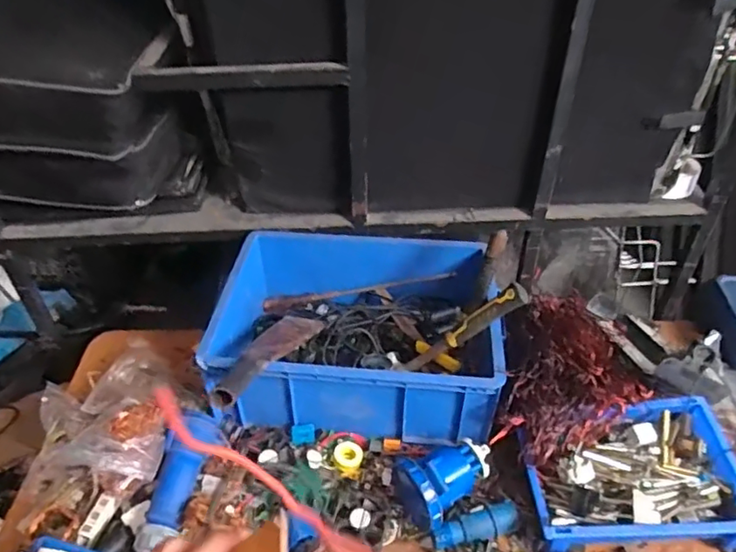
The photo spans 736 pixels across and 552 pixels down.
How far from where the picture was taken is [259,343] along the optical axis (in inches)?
38.00

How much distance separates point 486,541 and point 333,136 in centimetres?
73.9

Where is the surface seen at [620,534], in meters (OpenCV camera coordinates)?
(0.358, 0.366, 0.815)

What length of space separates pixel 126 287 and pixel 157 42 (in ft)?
3.555

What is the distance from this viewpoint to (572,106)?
1056 millimetres

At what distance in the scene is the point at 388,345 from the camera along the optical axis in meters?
1.109

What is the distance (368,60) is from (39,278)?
132.2 cm

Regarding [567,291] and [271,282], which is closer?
[271,282]

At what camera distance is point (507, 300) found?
0.925 m

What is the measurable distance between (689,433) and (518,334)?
302mm

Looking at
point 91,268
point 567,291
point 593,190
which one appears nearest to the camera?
point 593,190

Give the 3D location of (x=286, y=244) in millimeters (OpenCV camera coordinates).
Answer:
(-170, -65, 1206)

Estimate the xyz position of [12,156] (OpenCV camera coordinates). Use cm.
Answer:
(-60.2, -20.2, 97.8)

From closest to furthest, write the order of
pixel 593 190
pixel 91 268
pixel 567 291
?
pixel 593 190, pixel 567 291, pixel 91 268

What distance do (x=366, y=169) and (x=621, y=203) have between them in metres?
0.556

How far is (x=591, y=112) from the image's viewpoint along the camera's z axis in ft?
3.493

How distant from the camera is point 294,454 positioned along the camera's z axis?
0.949 meters

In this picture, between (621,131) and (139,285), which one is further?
(139,285)

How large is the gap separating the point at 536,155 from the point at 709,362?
0.491 meters

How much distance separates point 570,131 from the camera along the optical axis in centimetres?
108.7

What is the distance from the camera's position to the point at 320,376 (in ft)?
2.902

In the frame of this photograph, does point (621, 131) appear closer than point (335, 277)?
Yes

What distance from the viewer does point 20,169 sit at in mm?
1004
